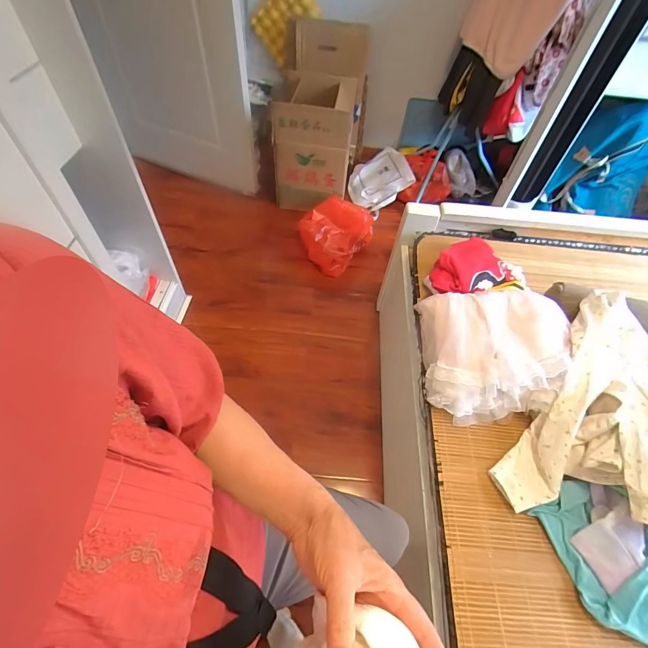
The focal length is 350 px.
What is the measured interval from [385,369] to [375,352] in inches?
9.41

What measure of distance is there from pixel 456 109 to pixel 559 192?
1.930 ft

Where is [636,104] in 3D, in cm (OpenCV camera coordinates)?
(119.7, -84.2, 132.8)

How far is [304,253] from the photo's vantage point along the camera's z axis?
4.979 ft

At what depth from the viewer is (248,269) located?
1.562 meters

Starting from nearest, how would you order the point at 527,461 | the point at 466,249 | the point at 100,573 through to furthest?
the point at 100,573
the point at 527,461
the point at 466,249

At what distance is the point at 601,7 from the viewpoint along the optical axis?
3.128 feet

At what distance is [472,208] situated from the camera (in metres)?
1.006

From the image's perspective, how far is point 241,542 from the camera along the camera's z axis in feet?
1.301

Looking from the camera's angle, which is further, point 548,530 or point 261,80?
point 261,80

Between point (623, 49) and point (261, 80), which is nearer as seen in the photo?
point (623, 49)

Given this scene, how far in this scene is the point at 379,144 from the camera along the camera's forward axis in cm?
223.8

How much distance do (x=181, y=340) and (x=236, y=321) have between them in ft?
3.198

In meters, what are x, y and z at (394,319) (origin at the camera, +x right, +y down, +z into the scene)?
(0.279, -0.018, 1.376)

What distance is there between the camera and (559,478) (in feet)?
2.035

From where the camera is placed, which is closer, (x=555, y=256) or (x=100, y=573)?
(x=100, y=573)

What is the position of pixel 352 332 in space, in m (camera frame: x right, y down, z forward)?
(0.109, 0.034, 1.324)

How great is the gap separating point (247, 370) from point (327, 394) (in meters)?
0.294

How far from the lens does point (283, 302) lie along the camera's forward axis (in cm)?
139.5

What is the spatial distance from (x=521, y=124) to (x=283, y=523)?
5.822 feet

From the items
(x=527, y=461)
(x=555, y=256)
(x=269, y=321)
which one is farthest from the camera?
(x=269, y=321)

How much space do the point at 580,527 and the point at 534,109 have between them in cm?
155.7

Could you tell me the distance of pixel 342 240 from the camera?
4.717 ft
